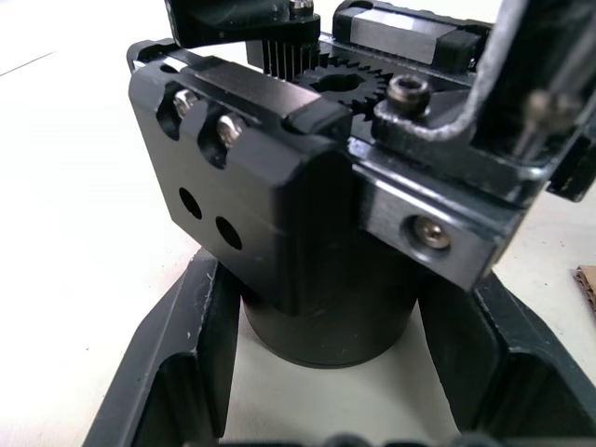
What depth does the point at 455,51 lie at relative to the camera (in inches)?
2.59

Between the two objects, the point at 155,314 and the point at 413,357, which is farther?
the point at 413,357

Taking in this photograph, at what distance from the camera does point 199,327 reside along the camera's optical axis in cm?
6.0

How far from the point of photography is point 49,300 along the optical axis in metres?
0.100

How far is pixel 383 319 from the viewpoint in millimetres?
75

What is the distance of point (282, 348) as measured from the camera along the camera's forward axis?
8.1cm

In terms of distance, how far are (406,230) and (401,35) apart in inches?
1.53

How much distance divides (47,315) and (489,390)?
0.106m

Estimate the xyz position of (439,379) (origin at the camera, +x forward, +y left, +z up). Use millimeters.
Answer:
(84, -33, -37)

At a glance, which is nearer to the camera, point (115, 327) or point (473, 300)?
point (473, 300)

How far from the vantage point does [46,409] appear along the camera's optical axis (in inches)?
3.17

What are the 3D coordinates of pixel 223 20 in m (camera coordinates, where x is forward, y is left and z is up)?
(0.069, 0.014, 0.038)

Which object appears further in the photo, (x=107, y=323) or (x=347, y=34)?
(x=107, y=323)

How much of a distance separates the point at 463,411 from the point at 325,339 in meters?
0.029

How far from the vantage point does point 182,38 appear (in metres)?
0.068

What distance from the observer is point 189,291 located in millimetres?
65

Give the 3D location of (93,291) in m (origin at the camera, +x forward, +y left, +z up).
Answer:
(0.102, 0.057, -0.020)

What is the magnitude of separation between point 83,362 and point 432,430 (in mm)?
83

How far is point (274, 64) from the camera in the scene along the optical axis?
0.254 ft

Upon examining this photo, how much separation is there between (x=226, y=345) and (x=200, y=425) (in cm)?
1.4

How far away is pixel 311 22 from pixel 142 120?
0.040 metres
